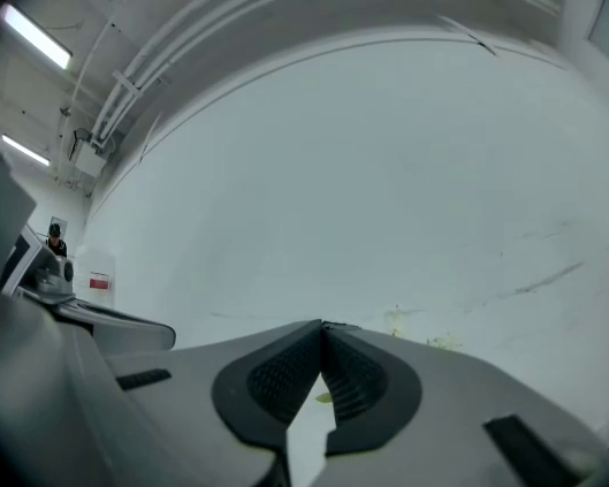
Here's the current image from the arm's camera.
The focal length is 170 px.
Prompt: Tell me how far into the scene point (x=370, y=198) sits, measured from the camera.
A) 40.7 cm B) 8.6 cm C) 18.7 cm D) 4.0 cm
Response: A

Prompt: Which has the larger distance to the camera, point (x=377, y=283) or point (x=341, y=147)?
A) point (x=377, y=283) B) point (x=341, y=147)
Response: B

Prompt: Let me know the depth of point (x=312, y=250).
A) 92.8 cm B) 42.7 cm C) 201.6 cm
Response: B

Prompt: the camera and point (x=357, y=314) more than 90 cm apart?
A) No B) Yes
Response: A

Prompt: Estimate how far from the lens point (x=443, y=112) is.
A) 38.1 cm B) 25.0 cm C) 16.4 cm
Response: A

Prompt: Estimate the true distance between point (x=397, y=175) and point (x=443, y=112).
A) 68.0 cm B) 280.4 cm C) 138.1 cm D) 33.5 cm
Response: D

